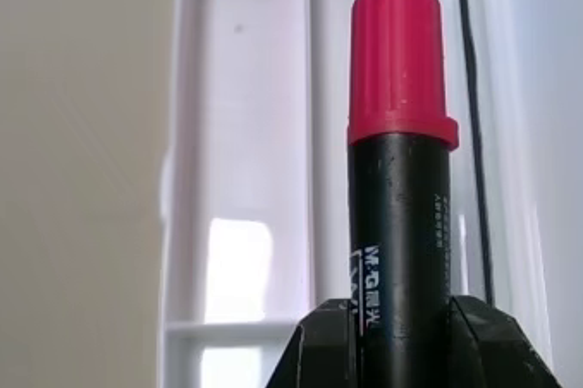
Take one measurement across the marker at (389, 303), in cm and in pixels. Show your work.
Physical span ≈ 1.6 cm
Endpoints: (356, 303), (447, 303)
Span in pixels = 447 - 356 = 91 px
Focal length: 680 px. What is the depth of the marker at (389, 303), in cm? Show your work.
Depth = focal length * physical span / span in pixels = 680 * 1.6 / 91 = 12.0 cm
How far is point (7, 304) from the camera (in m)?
0.177
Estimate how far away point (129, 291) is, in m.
0.178
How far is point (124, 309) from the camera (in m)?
0.177
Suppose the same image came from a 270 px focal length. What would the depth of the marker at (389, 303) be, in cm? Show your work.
Depth = focal length * physical span / span in pixels = 270 * 1.6 / 91 = 4.7 cm
